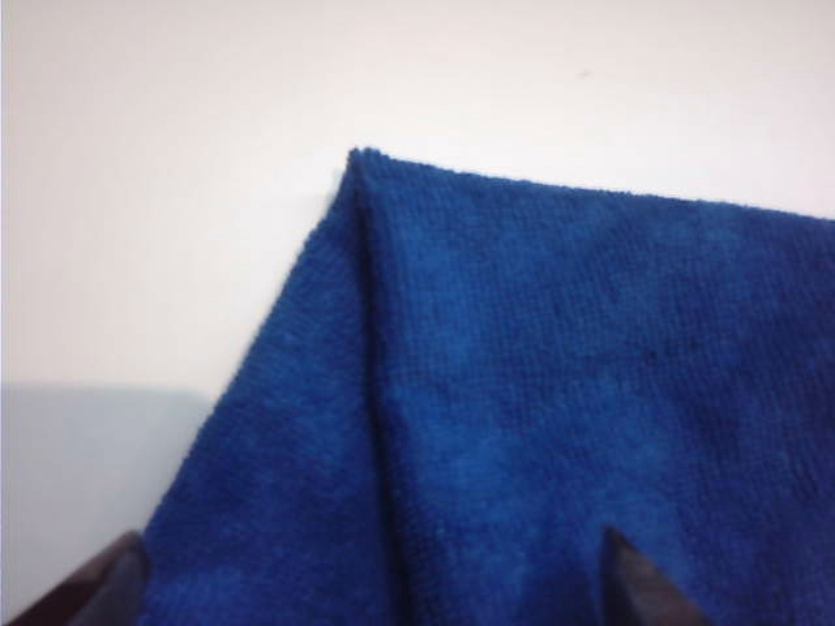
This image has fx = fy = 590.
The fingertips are 1.2in off the work surface.
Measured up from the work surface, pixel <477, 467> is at 0.6in.
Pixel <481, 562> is 0.8in above the work surface.
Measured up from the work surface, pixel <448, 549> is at 0.8in.
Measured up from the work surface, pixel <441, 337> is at 0.6in.
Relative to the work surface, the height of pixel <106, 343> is 0.0in.
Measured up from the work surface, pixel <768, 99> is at 0.0in.
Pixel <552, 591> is 0.7in above the work surface.
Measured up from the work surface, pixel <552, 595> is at 0.7in.
